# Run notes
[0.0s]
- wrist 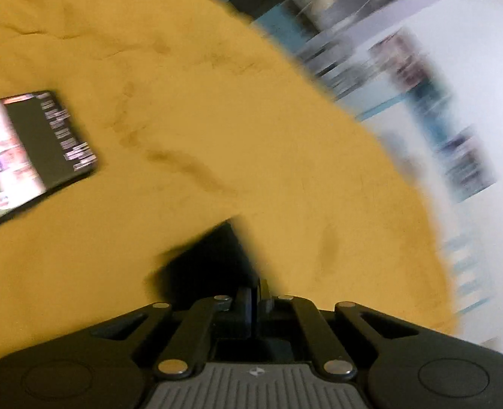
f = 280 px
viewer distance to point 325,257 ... 32.4 centimetres.
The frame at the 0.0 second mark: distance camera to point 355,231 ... 45.2 centimetres.
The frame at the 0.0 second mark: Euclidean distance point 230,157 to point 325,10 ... 183.5 centimetres.
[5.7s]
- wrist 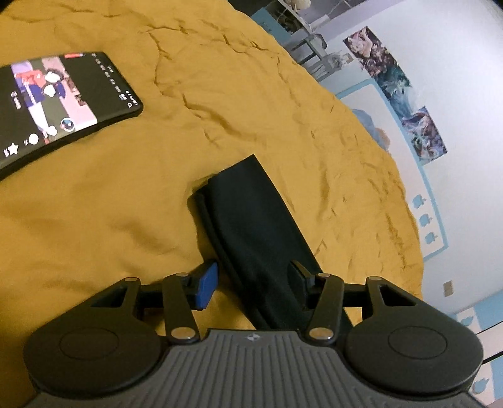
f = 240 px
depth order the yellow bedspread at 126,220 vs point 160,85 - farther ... Point 160,85.
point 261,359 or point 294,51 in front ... Point 261,359.
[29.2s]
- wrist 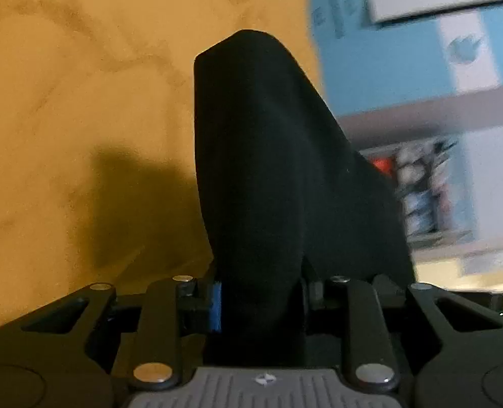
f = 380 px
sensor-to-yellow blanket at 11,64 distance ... 16.0 centimetres.
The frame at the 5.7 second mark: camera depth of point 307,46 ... 144.8 centimetres.
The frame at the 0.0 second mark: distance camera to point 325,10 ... 150.2 centimetres.
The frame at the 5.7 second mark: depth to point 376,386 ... 4.0 centimetres.
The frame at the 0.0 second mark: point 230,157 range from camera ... 24.8 centimetres.
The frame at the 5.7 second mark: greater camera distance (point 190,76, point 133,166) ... Point 190,76.
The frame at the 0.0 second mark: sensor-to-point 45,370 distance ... 4.8 centimetres.
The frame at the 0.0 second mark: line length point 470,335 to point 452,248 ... 77.7 centimetres.
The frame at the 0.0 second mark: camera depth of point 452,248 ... 161.6 centimetres.
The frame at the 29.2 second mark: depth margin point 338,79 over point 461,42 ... 29.7 centimetres.
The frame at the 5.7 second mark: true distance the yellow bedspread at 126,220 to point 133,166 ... 3.3 centimetres.
